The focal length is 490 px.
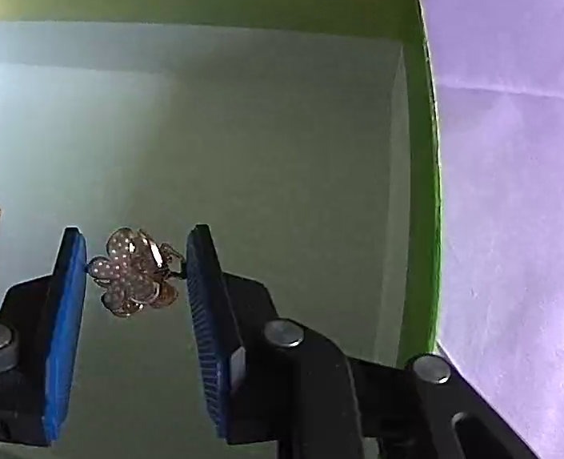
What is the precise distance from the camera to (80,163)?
226mm

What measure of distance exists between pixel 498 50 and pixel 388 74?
0.092 meters

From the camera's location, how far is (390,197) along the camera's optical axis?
0.720 feet

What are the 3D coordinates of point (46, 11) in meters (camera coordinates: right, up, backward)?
(-0.120, 0.112, -0.216)

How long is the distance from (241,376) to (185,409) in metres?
0.113

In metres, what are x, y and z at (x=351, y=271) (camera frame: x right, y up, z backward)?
(0.029, -0.018, -0.205)

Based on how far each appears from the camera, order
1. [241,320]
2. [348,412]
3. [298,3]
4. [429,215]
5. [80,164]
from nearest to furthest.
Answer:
[348,412] < [241,320] < [429,215] < [298,3] < [80,164]

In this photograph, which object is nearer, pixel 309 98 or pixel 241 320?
pixel 241 320

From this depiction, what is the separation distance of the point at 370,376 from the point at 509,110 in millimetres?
213

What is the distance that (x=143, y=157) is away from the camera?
0.229m

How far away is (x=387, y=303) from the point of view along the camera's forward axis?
0.636ft

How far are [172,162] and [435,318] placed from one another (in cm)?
15.1

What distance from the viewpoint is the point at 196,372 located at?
7.25 inches

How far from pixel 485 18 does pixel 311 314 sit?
21.6 centimetres

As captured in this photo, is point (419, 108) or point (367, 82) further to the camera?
point (367, 82)

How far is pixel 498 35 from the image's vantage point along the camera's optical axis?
271mm

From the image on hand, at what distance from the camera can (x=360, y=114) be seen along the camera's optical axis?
240 millimetres

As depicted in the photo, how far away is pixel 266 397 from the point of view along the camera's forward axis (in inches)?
3.01

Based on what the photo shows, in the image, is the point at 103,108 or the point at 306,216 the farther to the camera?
the point at 103,108

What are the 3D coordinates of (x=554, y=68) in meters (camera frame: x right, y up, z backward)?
(0.175, 0.083, -0.260)

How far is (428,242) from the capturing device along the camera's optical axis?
13.9 cm

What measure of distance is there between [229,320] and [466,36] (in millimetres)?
256

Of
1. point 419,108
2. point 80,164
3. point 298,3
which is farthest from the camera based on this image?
point 80,164
